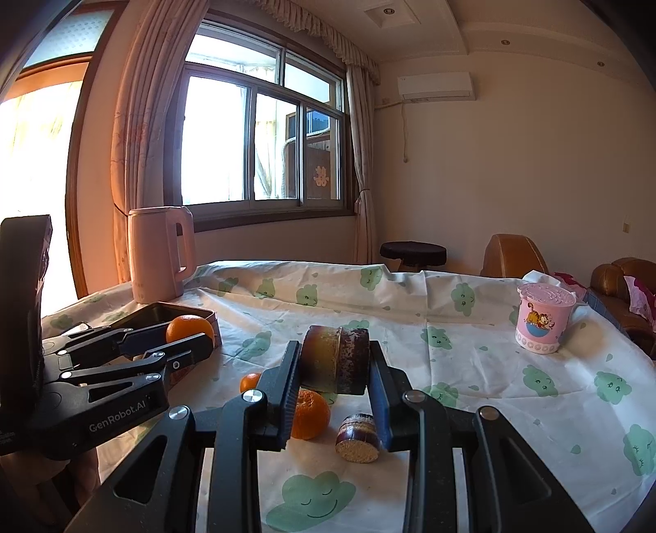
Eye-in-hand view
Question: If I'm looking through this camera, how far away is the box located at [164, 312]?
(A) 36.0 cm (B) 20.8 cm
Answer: A

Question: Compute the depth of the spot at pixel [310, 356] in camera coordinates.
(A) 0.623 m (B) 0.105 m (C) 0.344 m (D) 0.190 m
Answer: B

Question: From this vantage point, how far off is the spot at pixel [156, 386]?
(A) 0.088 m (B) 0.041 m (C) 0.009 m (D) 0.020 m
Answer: A

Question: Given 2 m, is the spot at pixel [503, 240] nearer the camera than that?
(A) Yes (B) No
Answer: A

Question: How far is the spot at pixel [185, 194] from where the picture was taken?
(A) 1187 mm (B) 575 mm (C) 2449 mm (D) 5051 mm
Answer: A

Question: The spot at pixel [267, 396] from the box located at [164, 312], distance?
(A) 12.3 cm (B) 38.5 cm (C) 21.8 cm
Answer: B

